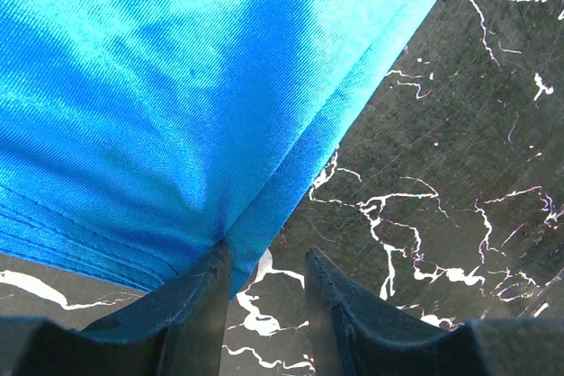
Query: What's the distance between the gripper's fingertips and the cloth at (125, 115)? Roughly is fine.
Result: 7 centimetres
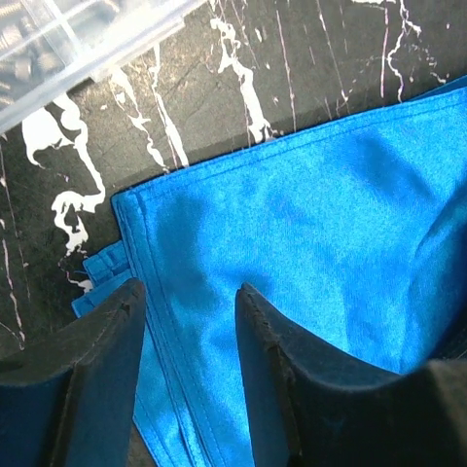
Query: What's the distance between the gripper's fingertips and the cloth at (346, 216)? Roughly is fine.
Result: 8 centimetres
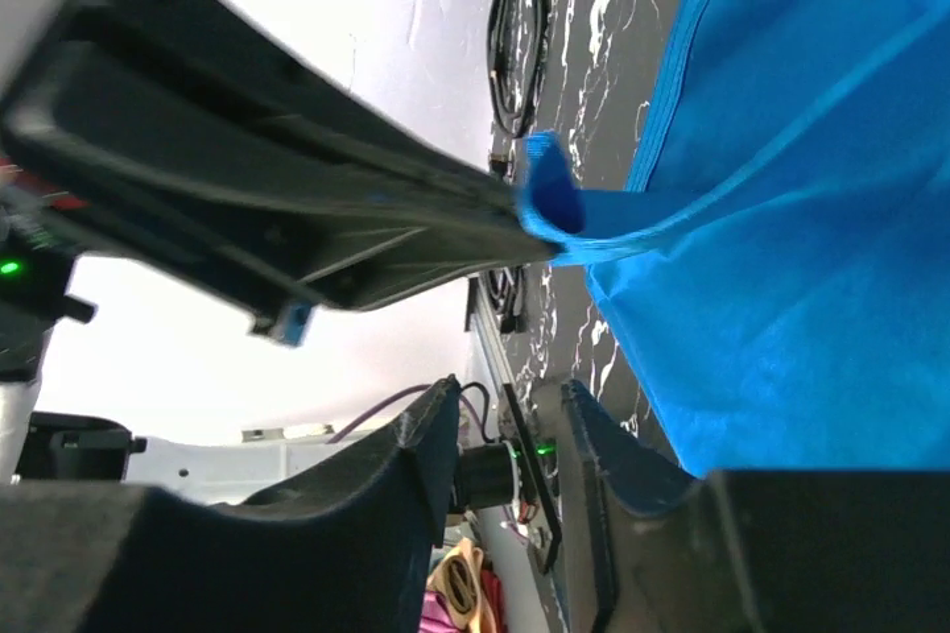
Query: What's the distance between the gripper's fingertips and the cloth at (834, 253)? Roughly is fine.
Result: 12 centimetres
